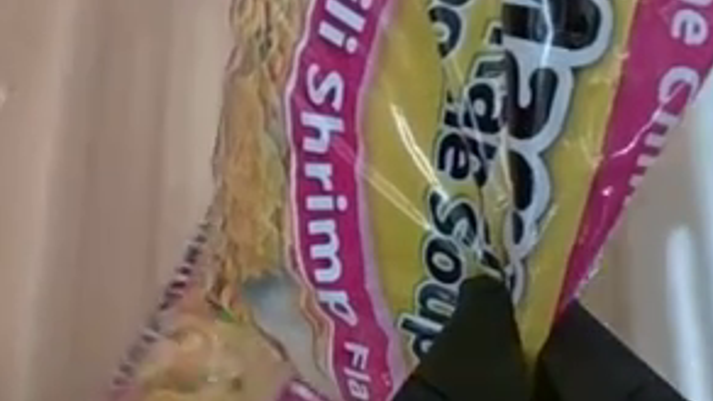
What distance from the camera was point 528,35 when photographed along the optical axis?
8.5cm

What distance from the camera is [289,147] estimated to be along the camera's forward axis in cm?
12.5

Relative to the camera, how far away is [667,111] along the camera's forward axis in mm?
84

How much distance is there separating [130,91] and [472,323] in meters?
0.194

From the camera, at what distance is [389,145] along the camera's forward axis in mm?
113

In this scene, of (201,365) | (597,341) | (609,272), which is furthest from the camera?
(609,272)

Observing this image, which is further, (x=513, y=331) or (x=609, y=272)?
(x=609, y=272)

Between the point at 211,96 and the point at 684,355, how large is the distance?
0.160 m

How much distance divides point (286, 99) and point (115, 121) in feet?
0.472

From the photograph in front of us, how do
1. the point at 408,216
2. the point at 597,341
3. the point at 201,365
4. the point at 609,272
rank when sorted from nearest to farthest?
the point at 597,341, the point at 408,216, the point at 201,365, the point at 609,272

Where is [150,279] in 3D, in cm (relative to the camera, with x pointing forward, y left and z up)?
(24.1, 6.0, -2.3)

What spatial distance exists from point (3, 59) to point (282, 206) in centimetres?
17.1

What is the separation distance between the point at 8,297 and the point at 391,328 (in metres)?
0.164

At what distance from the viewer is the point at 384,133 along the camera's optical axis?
0.113 metres

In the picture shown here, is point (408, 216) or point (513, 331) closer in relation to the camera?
point (513, 331)

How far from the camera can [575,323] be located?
0.087 m

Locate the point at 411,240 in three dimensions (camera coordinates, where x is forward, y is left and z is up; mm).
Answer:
(112, -8, -6)

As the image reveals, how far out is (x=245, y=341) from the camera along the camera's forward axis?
8.12 inches

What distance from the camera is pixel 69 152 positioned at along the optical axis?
252 mm

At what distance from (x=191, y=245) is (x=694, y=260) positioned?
0.139 metres

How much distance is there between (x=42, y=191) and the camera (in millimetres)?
249

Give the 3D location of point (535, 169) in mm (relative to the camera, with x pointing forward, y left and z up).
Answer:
(86, -20, 3)

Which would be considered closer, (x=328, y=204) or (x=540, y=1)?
(x=540, y=1)
